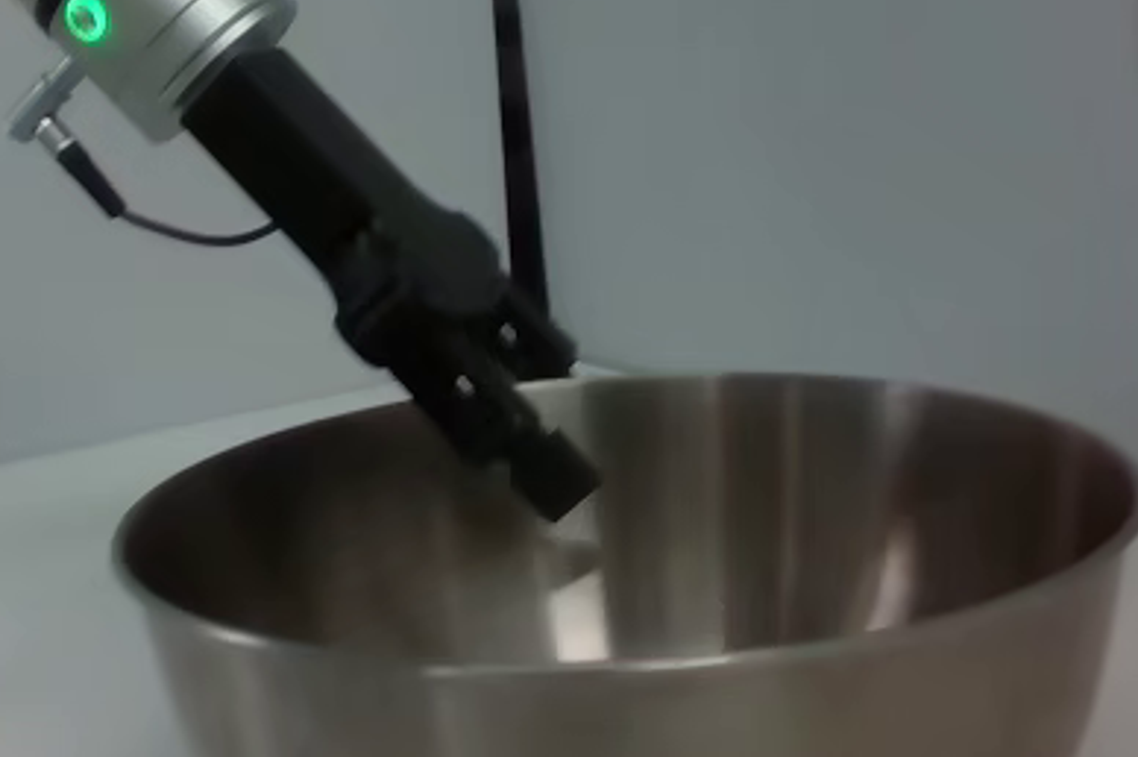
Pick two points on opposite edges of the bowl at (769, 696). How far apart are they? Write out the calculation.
True size ≈ 17.1 cm
Edges: (159, 657), (1101, 657)
Size in pixels = 1101 − 159 = 942 px
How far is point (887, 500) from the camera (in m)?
0.427
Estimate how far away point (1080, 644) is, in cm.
31.3
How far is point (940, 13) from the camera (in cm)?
69.0
